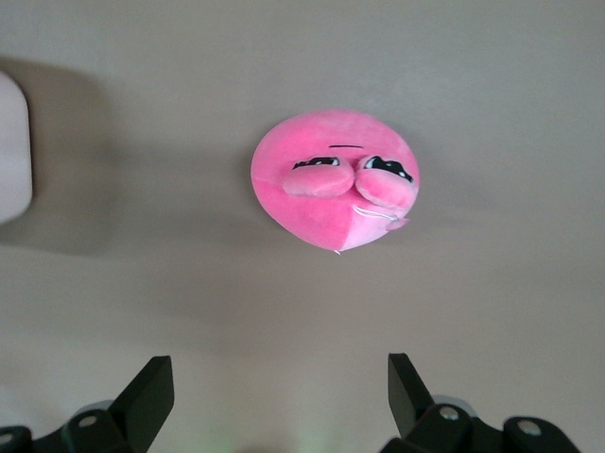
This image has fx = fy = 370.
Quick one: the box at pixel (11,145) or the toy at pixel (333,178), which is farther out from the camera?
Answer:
box
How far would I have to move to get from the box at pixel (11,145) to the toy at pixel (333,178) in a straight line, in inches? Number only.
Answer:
16.4
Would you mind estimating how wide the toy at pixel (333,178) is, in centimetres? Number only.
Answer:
17.0
